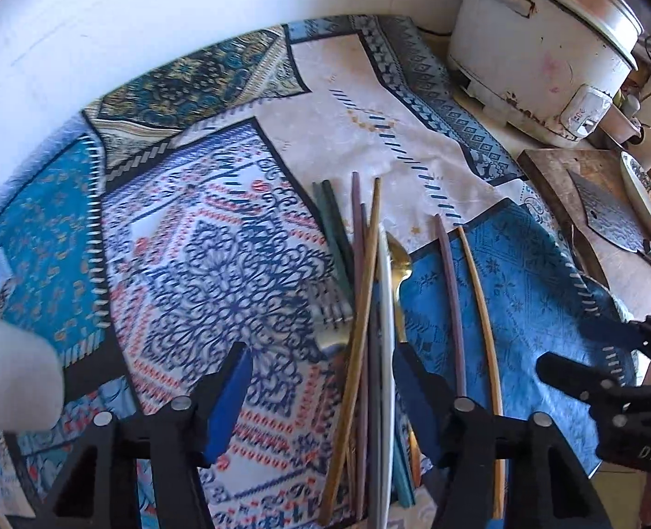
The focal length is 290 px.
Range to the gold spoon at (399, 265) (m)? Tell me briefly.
Looks like 0.183 m.
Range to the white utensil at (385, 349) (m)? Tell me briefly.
Looks like 0.155 m.
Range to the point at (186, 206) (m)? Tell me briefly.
Looks like 0.202 m.
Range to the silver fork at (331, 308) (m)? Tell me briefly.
Looks like 0.174 m.
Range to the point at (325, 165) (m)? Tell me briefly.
Looks like 0.227 m.
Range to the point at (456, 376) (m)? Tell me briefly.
Looks like 0.162 m.
